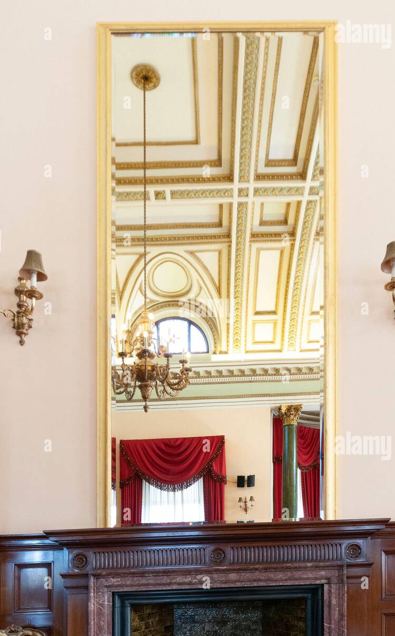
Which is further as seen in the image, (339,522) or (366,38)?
(366,38)

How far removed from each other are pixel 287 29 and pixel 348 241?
1416 mm

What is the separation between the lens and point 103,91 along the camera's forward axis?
4281 mm

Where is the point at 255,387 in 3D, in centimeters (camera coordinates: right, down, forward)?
(34, 41, 399)

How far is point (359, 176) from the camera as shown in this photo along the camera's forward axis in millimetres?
4266

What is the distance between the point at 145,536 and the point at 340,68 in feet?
10.2

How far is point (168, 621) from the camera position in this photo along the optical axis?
12.4 feet

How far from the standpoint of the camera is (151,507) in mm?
3832

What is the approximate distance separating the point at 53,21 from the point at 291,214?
1.97 m

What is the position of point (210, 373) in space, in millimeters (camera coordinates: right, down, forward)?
(77, 334, 4032)

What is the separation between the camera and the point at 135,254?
416cm

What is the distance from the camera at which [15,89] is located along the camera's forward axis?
4328 millimetres

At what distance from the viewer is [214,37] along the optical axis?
433 cm

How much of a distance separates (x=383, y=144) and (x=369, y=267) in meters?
0.81

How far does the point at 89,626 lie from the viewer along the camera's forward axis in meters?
3.59

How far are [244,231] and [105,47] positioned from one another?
1.45 metres

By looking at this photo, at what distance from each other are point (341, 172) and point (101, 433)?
218 centimetres

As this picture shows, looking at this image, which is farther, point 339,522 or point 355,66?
point 355,66

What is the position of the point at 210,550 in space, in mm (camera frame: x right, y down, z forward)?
(71, 1275, 3692)

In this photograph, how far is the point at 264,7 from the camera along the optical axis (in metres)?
4.40
